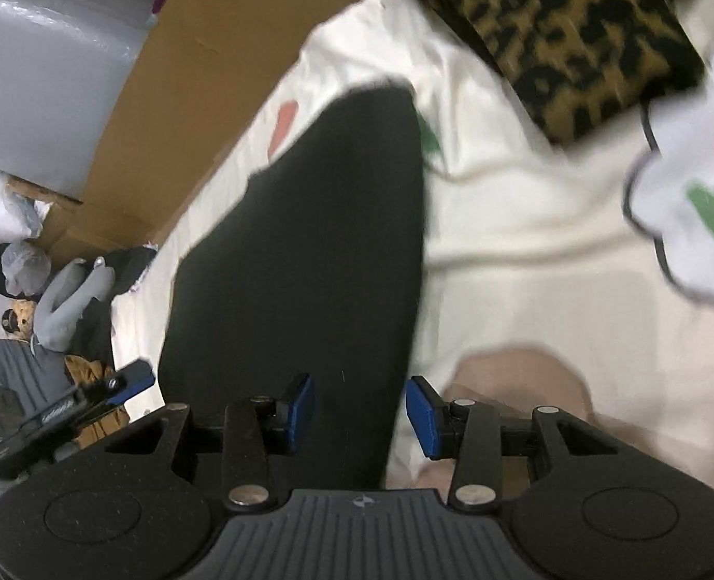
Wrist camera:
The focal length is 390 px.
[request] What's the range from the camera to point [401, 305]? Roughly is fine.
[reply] 19 centimetres
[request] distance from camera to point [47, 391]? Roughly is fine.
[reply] 69 centimetres
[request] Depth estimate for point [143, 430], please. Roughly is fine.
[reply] 8 centimetres
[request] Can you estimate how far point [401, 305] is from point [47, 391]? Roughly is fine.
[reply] 95 centimetres
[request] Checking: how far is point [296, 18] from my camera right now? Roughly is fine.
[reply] 41 centimetres
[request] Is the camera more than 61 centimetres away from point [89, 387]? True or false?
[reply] false
